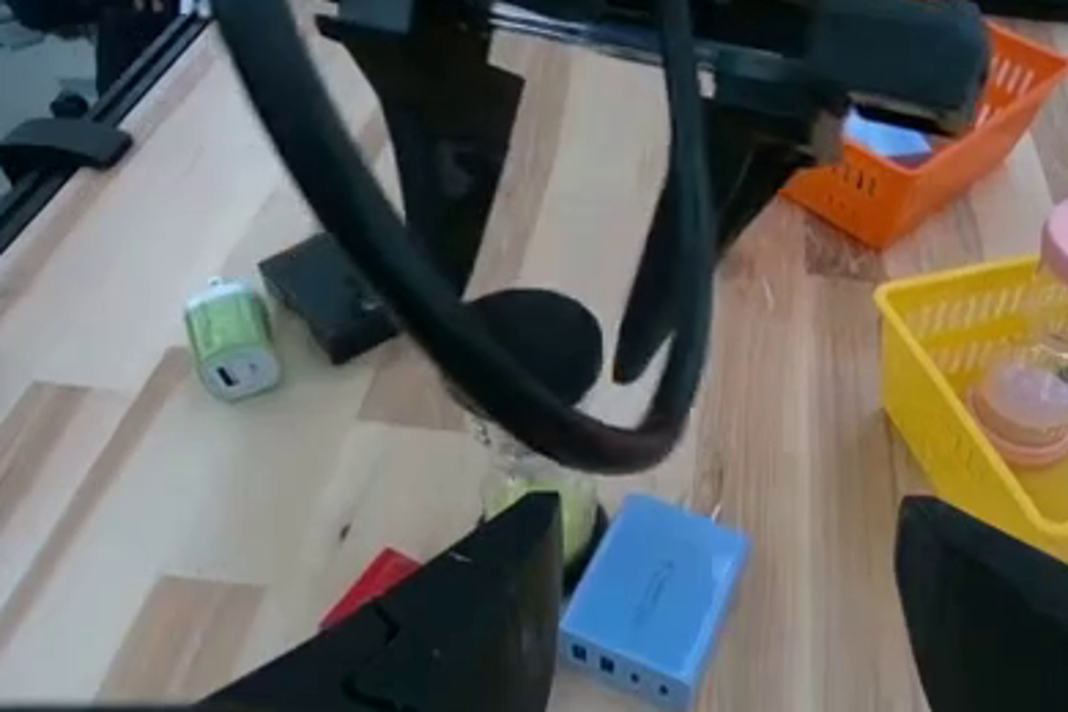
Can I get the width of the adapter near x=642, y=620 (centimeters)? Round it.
4cm
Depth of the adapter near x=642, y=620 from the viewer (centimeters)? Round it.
Depth: 27cm.
